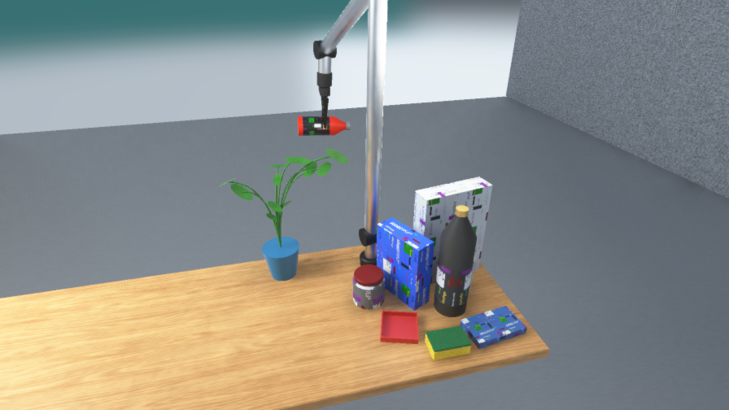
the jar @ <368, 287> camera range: 3.5 feet
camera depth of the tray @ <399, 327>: 3.5 feet
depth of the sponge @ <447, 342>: 3.2 feet
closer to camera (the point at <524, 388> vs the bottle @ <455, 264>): The bottle @ <455, 264>
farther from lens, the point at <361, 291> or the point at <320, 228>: The point at <320, 228>
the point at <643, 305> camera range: 7.2 feet
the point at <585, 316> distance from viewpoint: 7.0 feet
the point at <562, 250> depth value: 8.6 feet
